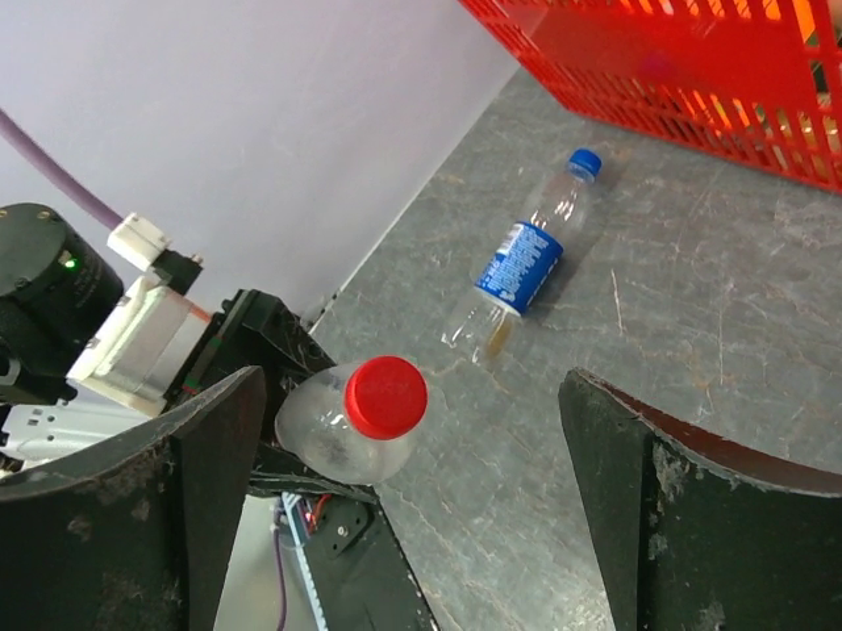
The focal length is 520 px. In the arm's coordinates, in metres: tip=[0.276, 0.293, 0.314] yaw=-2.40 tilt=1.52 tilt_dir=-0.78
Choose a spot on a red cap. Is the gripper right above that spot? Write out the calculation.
Red cap: pixel (387, 388)
Going straight down, the gripper lands at: (706, 540)
Error right in the image ≈ -0.037 m
Error up in the image ≈ 0.020 m
Image right, in the arm's axes = (cos(yaw), sin(yaw)) = (cos(-2.40), sin(-2.40)) = (-0.737, -0.675)
Image up, in the arm's axes = (-sin(yaw), cos(yaw)) = (0.675, -0.737)
Move = error right × image right + error up × image up = -0.037 × (-0.737, -0.675) + 0.020 × (0.675, -0.737) = (0.041, 0.010) m
New position = tip + move = (0.276, 0.293) + (0.041, 0.010) = (0.317, 0.303) m
Length of the move = √(0.041² + 0.010²) = 0.042 m
Lined up (within 0.02 m)? 0.042 ≥ 0.02, so no
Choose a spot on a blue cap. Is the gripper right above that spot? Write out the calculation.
Blue cap: pixel (583, 158)
Going straight down, the gripper lands at: (706, 540)
Error right in the image ≈ 0.008 m (as if seen from straight overhead; perspective puts the point's pixel left of the landing spot)
Error up in the image ≈ 0.337 m
Image right, in the arm's axes = (cos(yaw), sin(yaw)) = (cos(-2.40), sin(-2.40)) = (-0.737, -0.675)
Image up, in the arm's axes = (-sin(yaw), cos(yaw)) = (0.675, -0.737)
Move = error right × image right + error up × image up = 0.008 × (-0.737, -0.675) + 0.337 × (0.675, -0.737) = (0.222, -0.254) m
New position = tip + move = (0.276, 0.293) + (0.222, -0.254) = (0.498, 0.039) m
Length of the move = √(0.222² + (-0.254)²) = 0.337 m
Lined up (within 0.02 m)? 0.337 ≥ 0.02, so no
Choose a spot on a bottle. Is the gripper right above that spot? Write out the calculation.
Bottle: pixel (480, 325)
Going straight down, the gripper lands at: (706, 540)
Error right in the image ≈ -0.142 m
Error up in the image ≈ 0.224 m
Image right, in the arm's axes = (cos(yaw), sin(yaw)) = (cos(-2.40), sin(-2.40)) = (-0.737, -0.675)
Image up, in the arm's axes = (-sin(yaw), cos(yaw)) = (0.675, -0.737)
Move = error right × image right + error up × image up = -0.142 × (-0.737, -0.675) + 0.224 × (0.675, -0.737) = (0.256, -0.069) m
New position = tip + move = (0.276, 0.293) + (0.256, -0.069) = (0.532, 0.224) m
Length of the move = √(0.256² + (-0.069)²) = 0.265 m
Lined up (within 0.02 m)? 0.265 ≥ 0.02, so no
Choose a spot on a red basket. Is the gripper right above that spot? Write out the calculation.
Red basket: pixel (732, 79)
Going straight down, the gripper lands at: (706, 540)
Error right in the image ≈ 0.126 m
Error up in the image ≈ 0.231 m
Image right, in the arm's axes = (cos(yaw), sin(yaw)) = (cos(-2.40), sin(-2.40)) = (-0.737, -0.675)
Image up, in the arm's axes = (-sin(yaw), cos(yaw)) = (0.675, -0.737)
Move = error right × image right + error up × image up = 0.126 × (-0.737, -0.675) + 0.231 × (0.675, -0.737) = (0.063, -0.255) m
New position = tip + move = (0.276, 0.293) + (0.063, -0.255) = (0.339, 0.038) m
Length of the move = √(0.063² + (-0.255)²) = 0.263 m
Lined up (within 0.02 m)? 0.263 ≥ 0.02, so no
